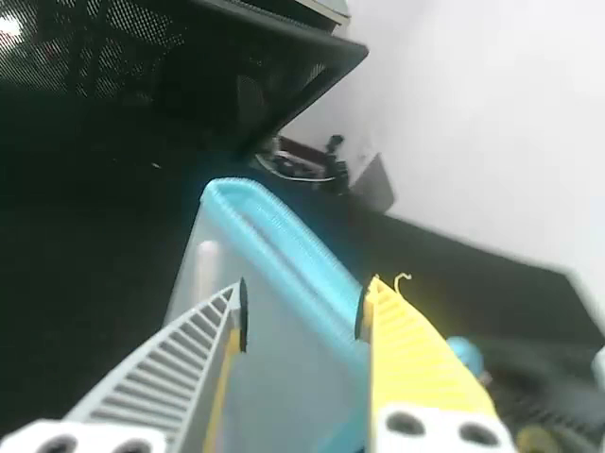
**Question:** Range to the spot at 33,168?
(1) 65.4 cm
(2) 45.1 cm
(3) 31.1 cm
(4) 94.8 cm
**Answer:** (2) 45.1 cm

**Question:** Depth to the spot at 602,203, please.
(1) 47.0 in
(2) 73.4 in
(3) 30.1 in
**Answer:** (3) 30.1 in

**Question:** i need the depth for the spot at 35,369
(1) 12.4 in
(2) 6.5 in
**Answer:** (1) 12.4 in

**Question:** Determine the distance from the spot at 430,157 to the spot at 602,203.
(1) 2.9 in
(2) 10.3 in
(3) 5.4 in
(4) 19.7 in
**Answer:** (4) 19.7 in

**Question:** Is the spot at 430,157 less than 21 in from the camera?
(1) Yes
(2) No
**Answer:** (2) No

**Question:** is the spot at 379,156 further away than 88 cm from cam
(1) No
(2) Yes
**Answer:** (2) Yes

